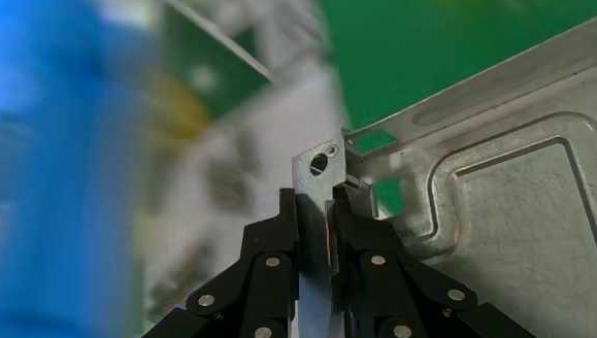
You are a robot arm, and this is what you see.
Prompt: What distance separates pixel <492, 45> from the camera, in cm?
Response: 43.5 cm

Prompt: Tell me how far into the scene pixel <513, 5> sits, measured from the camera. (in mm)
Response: 440 mm

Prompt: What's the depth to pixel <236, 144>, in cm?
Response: 73.6 cm

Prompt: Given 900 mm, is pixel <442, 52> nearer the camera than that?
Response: yes

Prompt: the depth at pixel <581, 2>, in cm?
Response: 40.6 cm

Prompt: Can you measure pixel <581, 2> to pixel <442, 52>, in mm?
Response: 119 mm

